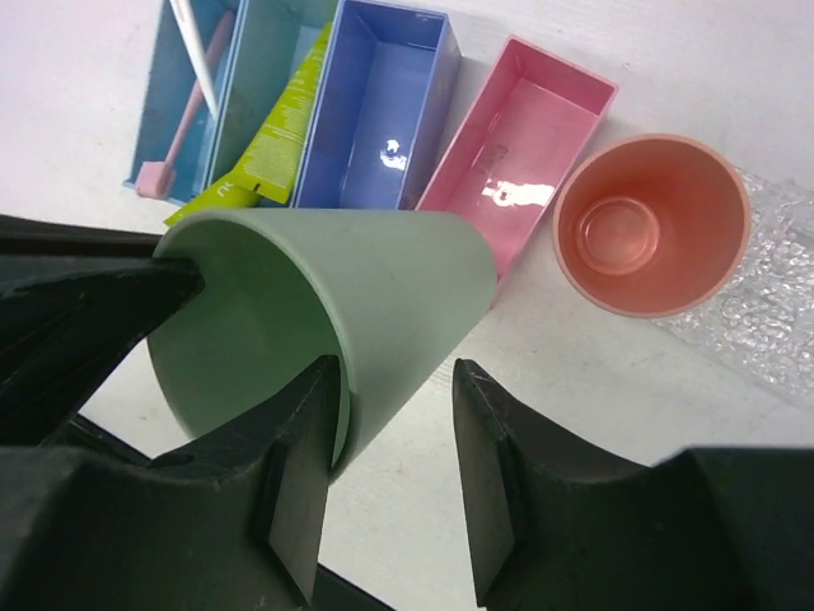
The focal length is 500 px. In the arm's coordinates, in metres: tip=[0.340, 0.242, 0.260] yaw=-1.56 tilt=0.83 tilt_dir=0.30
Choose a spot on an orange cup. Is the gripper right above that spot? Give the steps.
Orange cup: pixel (651, 215)
Spot straight below the gripper: (394, 366)
Error right in the image: about 0.108 m
Error up in the image: about 0.065 m
Image right, in the arm's axes = (cos(yaw), sin(yaw)) = (cos(-1.56), sin(-1.56)) = (0.011, -1.000)
Image up, in the arm's axes = (-sin(yaw), cos(yaw)) = (1.000, 0.011)
Move = error right * image right + error up * image up = 0.108 * (0.011, -1.000) + 0.065 * (1.000, 0.011) = (0.066, -0.107) m
Goal = tip + move = (0.340, 0.242) + (0.066, -0.107) = (0.406, 0.135) m
Distance to move = sqrt(0.066^2 + (-0.107)^2) = 0.126 m
Lined up (within 0.02 m)? 0.126 >= 0.02, so no
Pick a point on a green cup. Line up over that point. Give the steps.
Green cup: pixel (383, 289)
Spot straight below the gripper: (394, 366)
Error right in the image: about -0.002 m
Error up in the image: about 0.023 m
Image right, in the arm's axes = (cos(yaw), sin(yaw)) = (cos(-1.56), sin(-1.56)) = (0.011, -1.000)
Image up, in the arm's axes = (-sin(yaw), cos(yaw)) = (1.000, 0.011)
Move = error right * image right + error up * image up = -0.002 * (0.011, -1.000) + 0.023 * (1.000, 0.011) = (0.023, 0.002) m
Goal = tip + move = (0.340, 0.242) + (0.023, 0.002) = (0.363, 0.244) m
Distance to move = sqrt(0.023^2 + 0.002^2) = 0.023 m
Already lined up (within 0.02 m)? 0.023 >= 0.02, so no
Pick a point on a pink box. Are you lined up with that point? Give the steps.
Pink box: pixel (538, 108)
Spot straight below the gripper: (394, 366)
Error right in the image: about 0.030 m
Error up in the image: about 0.144 m
Image right, in the arm's axes = (cos(yaw), sin(yaw)) = (cos(-1.56), sin(-1.56)) = (0.011, -1.000)
Image up, in the arm's axes = (-sin(yaw), cos(yaw)) = (1.000, 0.011)
Move = error right * image right + error up * image up = 0.030 * (0.011, -1.000) + 0.144 * (1.000, 0.011) = (0.144, -0.028) m
Goal = tip + move = (0.340, 0.242) + (0.144, -0.028) = (0.484, 0.214) m
Distance to move = sqrt(0.144^2 + (-0.028)^2) = 0.147 m
Lined up (within 0.02 m)? 0.147 >= 0.02, so no
